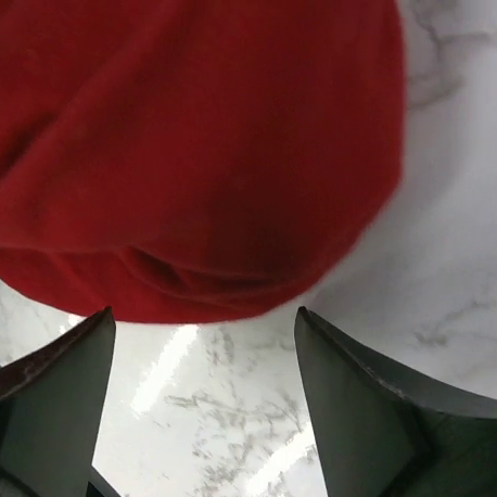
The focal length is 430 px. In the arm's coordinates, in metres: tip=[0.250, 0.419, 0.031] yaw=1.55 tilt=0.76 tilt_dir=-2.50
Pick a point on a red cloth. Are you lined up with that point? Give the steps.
Red cloth: pixel (157, 160)
Where the gripper would land if lowered vertically: (211, 315)
Error right in the picture ≈ 0.016 m (measured in the arm's xy plane; from this camera angle, the point appears left of the landing spot)
Error up in the picture ≈ 0.057 m
Picture right, in the arm's axes = (cos(yaw), sin(yaw)) = (cos(1.55), sin(1.55)) = (0.021, 1.000)
Picture up, in the arm's axes = (-sin(yaw), cos(yaw)) = (-1.000, 0.021)
Move = error right × picture right + error up × picture up = 0.016 × (0.021, 1.000) + 0.057 × (-1.000, 0.021) = (-0.057, 0.017) m
Target = tip + move = (0.250, 0.419) + (-0.057, 0.017) = (0.193, 0.436) m
Length of the move = √((-0.057)² + 0.017²) = 0.059 m
Lined up (within 0.02 m)? 0.059 ≥ 0.02, so no
